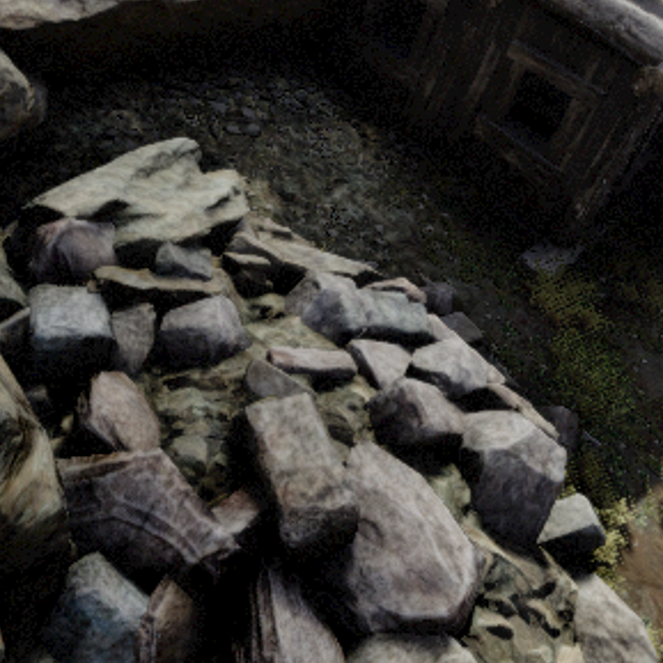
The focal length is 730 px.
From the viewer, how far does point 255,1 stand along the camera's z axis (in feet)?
29.0

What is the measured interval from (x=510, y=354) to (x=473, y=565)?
11.0ft

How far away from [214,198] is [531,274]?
4.22 m

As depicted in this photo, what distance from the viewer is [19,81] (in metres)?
6.73

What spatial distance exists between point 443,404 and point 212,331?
200cm

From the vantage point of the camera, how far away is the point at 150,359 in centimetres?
589

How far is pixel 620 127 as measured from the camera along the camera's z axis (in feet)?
26.9

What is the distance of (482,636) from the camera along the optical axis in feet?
18.2

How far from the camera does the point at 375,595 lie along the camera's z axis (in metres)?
4.99

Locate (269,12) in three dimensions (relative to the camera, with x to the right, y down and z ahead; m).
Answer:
(-0.84, -4.27, 9.27)

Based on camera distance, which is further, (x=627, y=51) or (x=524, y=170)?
(x=524, y=170)

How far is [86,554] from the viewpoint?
15.6 ft

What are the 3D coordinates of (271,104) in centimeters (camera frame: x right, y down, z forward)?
(-82, -312, 970)

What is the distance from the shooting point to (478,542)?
573 centimetres

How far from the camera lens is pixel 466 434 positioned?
6.27 meters

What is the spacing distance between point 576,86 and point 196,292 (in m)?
5.18

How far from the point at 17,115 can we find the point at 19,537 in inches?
173

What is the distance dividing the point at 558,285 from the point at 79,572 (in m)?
6.26

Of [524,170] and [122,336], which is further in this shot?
[524,170]

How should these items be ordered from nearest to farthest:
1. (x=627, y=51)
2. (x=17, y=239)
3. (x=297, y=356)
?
(x=297, y=356) → (x=17, y=239) → (x=627, y=51)

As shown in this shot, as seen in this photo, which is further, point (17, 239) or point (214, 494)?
point (17, 239)

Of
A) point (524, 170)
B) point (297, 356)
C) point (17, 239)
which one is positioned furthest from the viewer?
point (524, 170)

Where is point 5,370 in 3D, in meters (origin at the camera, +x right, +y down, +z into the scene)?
(-1.84, 0.18, 4.38)
